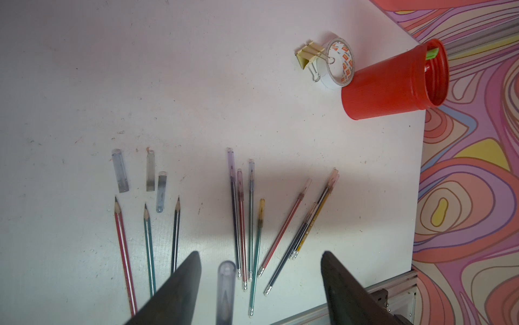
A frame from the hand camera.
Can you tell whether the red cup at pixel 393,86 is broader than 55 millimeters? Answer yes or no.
yes

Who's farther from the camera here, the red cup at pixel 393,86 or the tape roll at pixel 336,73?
the tape roll

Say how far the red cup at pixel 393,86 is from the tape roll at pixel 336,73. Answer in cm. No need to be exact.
12 centimeters

